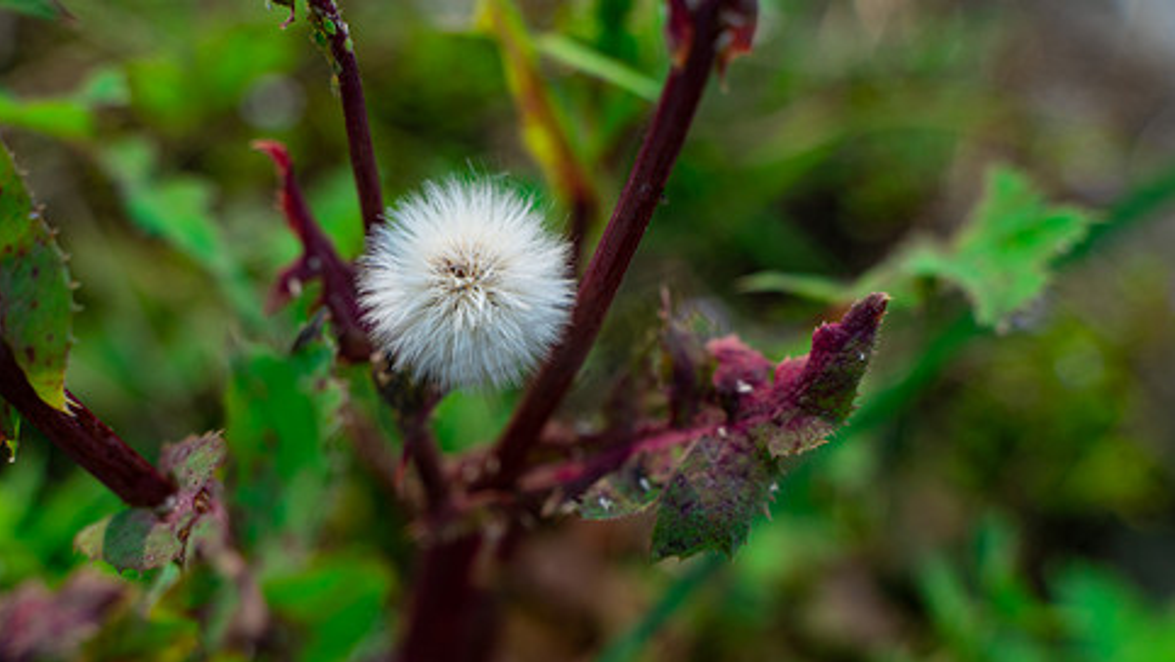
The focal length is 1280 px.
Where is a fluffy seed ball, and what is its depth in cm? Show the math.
Location: (465, 285)
Edges: (373, 234), (558, 337)
Size in the image = √((558 - 373)² + (337 - 234)²) = 212 px
Physical size ≈ 2.6 cm
Distance from the camera = focal length · physical size / size in the image = 1280 · 2.6 / 212 = 15.7 cm
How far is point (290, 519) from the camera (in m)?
0.22
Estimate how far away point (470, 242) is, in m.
0.16
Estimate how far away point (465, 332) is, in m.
0.16
